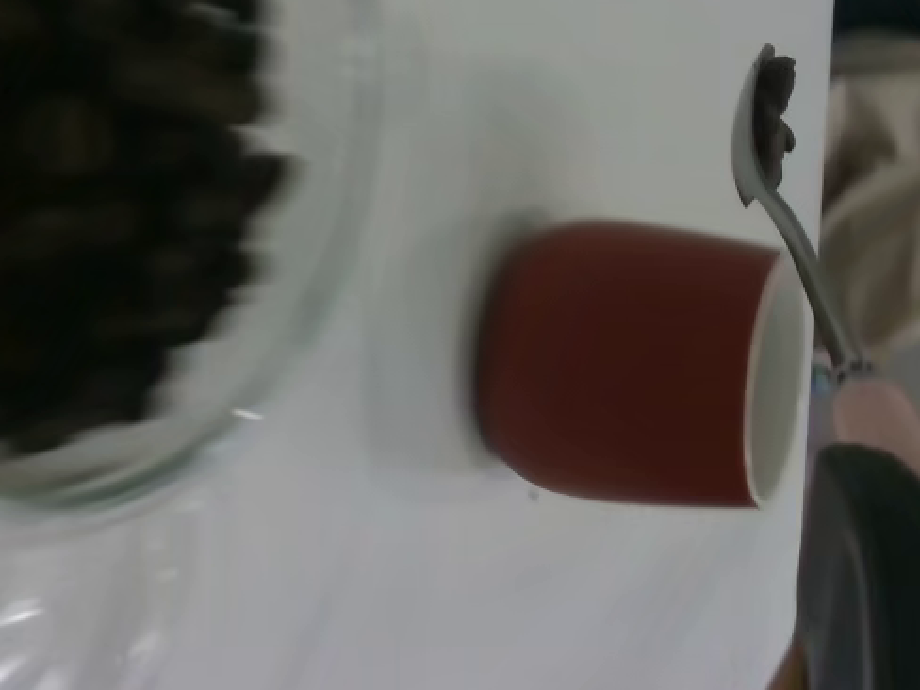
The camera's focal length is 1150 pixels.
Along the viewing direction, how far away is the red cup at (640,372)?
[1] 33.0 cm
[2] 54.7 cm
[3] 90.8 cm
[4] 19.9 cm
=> [1] 33.0 cm
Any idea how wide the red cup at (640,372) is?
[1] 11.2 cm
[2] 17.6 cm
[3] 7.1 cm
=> [1] 11.2 cm
